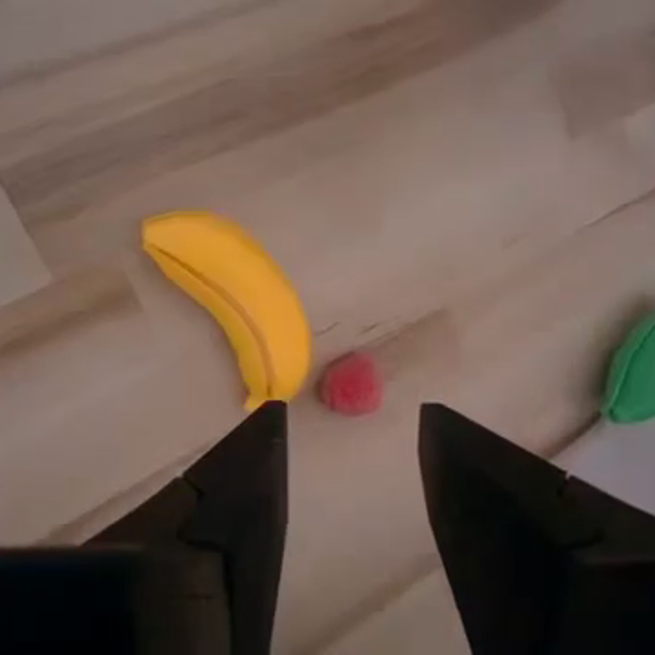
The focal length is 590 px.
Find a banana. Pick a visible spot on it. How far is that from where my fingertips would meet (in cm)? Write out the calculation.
Where the fingertips would meet: pixel (355, 436), depth ≈ 11.0 cm
Banana: pixel (210, 257), depth ≈ 22.6 cm
Forward = object depth - fingertip depth = 22.6 - 11.0 = 11.6 cm
Right of the fingertips ≈ -4.5 cm
Down from the fingertips ≈ -4.8 cm
Distance = √(forward² + right² + down²) = √(11.6² + (-4.5)² + (-4.8)²) = 13.3 cm
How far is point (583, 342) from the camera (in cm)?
35.1
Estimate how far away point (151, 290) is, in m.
0.248
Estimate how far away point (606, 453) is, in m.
0.356
